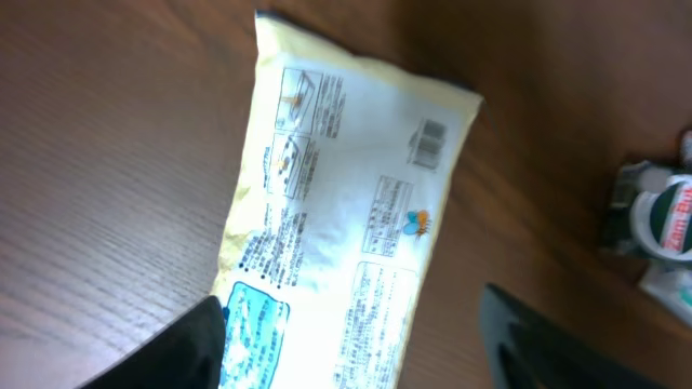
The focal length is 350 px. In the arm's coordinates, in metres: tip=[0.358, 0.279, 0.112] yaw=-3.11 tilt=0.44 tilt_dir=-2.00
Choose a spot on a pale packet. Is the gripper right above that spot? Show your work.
Pale packet: at (336, 205)
Where the gripper would land: (307, 250)
Error right in the picture ≈ 0.016 m
Error up in the picture ≈ 0.024 m
Picture right, in the arm's axes = (cos(yaw), sin(yaw)) = (cos(-3.11), sin(-3.11)) = (-1.000, -0.032)
Picture up, in the arm's axes = (-sin(yaw), cos(yaw)) = (0.032, -1.000)
Move = error right × picture right + error up × picture up = 0.016 × (-1.000, -0.032) + 0.024 × (0.032, -1.000) = (-0.015, -0.025) m
Goal = tip + move = (0.358, 0.279) + (-0.015, -0.025) = (0.343, 0.254) m
Distance to move = √((-0.015)² + (-0.025)²) = 0.029 m
Lined up (within 0.02 m)? 0.029 ≥ 0.02, so no
